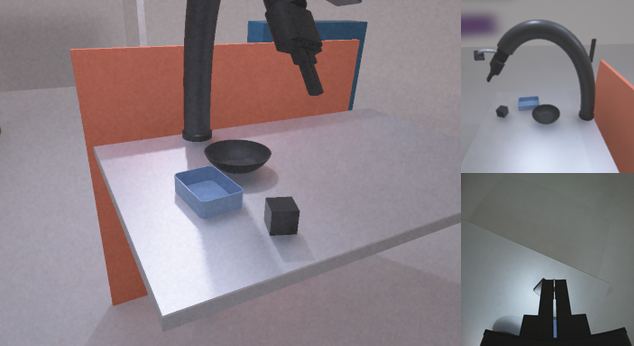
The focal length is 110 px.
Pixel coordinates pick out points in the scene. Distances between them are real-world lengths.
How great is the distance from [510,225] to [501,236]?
82.5cm

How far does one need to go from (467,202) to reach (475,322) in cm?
150.1

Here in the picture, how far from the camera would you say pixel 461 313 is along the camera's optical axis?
0.306m

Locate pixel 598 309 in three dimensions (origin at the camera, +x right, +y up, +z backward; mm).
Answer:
(204, -203, -381)

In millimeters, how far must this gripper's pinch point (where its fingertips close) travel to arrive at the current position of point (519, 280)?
261

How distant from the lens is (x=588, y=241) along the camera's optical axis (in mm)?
1204

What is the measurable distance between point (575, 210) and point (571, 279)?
1.126 m

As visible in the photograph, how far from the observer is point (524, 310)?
346 mm

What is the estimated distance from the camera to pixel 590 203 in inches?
51.27

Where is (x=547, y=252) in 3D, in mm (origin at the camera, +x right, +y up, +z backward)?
(-2, 72, -1118)

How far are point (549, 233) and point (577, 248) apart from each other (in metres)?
0.343

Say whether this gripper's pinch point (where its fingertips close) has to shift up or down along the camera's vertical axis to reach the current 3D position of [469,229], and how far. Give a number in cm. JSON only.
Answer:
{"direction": "up", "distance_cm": 14.9}

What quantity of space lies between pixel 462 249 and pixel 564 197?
4.313ft

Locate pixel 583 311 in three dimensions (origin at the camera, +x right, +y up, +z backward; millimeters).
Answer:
(136, -202, -372)

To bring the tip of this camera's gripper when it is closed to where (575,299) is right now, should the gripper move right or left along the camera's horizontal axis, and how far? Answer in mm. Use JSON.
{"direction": "right", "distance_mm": 92}

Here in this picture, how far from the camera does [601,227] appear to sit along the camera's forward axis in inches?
49.71

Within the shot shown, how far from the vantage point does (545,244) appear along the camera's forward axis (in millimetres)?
1128

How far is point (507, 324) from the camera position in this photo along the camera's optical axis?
32.9 centimetres

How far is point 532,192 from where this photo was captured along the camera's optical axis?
1208 millimetres

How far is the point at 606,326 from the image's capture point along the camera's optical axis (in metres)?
1.076

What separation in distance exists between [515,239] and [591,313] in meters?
0.978
